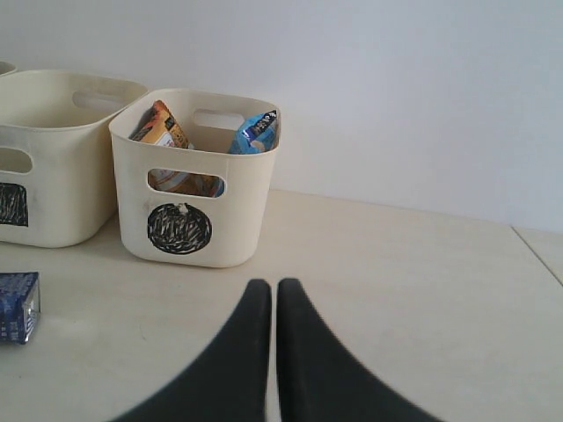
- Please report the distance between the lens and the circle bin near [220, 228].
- 45.6 cm.
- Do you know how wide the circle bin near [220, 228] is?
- 15.8 cm.
